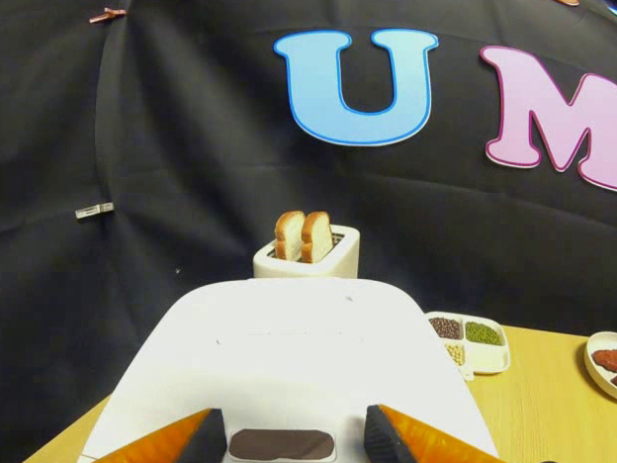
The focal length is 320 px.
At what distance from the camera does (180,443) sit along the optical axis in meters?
0.095

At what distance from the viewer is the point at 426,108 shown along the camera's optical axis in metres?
0.536

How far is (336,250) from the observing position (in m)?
0.458

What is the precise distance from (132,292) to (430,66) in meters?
0.968

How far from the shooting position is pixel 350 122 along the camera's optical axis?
58.8 cm

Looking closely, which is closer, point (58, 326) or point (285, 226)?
point (285, 226)

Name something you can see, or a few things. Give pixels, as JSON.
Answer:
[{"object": "white rice cooker", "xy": [287, 359]}, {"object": "toaster", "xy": [309, 270]}]

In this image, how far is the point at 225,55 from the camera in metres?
0.606

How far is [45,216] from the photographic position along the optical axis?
1.884 ft

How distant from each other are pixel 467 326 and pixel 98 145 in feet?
3.202

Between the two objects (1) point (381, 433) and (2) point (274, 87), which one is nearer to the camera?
(1) point (381, 433)

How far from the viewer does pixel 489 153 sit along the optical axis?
20.41 inches

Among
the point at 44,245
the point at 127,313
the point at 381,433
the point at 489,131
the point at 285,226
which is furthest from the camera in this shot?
the point at 127,313

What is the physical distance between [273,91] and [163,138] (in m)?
0.300

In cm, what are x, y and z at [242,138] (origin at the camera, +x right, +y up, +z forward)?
(-13.8, 23.6, 65.6)

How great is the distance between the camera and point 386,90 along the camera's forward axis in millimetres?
550

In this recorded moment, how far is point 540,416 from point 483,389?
106 mm

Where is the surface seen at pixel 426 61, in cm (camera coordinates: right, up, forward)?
(22.8, 38.4, 50.2)
